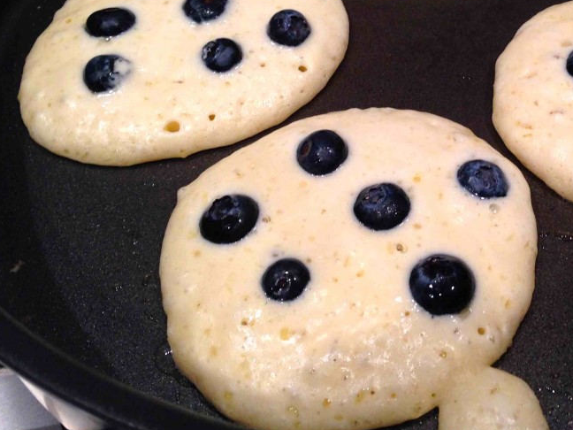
The blueberry pancake seen at (182, 55) lies at roughly 34 cm from the camera.
